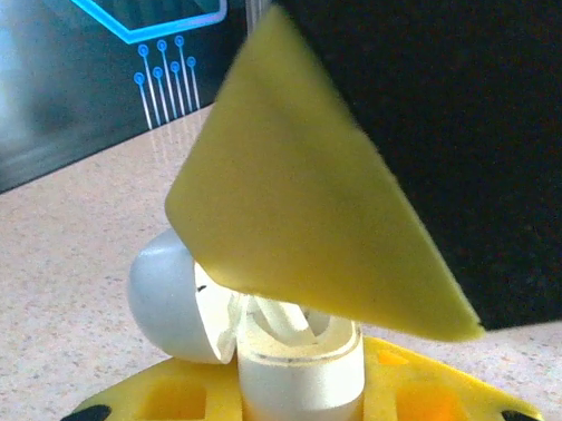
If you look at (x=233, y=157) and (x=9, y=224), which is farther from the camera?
(x=9, y=224)

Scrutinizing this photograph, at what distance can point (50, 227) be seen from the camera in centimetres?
50.1

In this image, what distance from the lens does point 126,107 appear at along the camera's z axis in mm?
683

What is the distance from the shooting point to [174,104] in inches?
29.76

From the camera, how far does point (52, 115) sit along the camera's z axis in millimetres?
597

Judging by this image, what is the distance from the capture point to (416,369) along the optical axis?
0.072 m

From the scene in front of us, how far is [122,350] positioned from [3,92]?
384 mm

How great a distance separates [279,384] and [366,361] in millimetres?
20

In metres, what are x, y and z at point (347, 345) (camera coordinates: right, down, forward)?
(0.010, 0.020, 0.064)

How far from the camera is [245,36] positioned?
2.768 ft

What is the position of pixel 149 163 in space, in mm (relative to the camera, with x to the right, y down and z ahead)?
(-187, -68, 628)

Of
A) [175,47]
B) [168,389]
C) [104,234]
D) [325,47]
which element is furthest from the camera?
[175,47]

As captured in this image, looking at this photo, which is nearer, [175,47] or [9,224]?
[9,224]

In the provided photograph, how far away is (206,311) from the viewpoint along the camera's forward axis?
0.065m

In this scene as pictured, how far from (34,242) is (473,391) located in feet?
1.674

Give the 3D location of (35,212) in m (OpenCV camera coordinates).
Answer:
(-0.294, 0.002, 0.529)

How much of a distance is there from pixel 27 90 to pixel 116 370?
408 millimetres

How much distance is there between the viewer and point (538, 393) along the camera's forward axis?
0.988ft

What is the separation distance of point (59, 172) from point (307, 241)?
2.146 feet

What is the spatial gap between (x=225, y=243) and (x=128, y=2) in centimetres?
69.1

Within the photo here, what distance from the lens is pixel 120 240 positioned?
477mm

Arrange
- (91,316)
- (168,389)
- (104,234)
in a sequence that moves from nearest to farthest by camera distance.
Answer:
(168,389) < (91,316) < (104,234)

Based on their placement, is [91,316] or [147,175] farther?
[147,175]
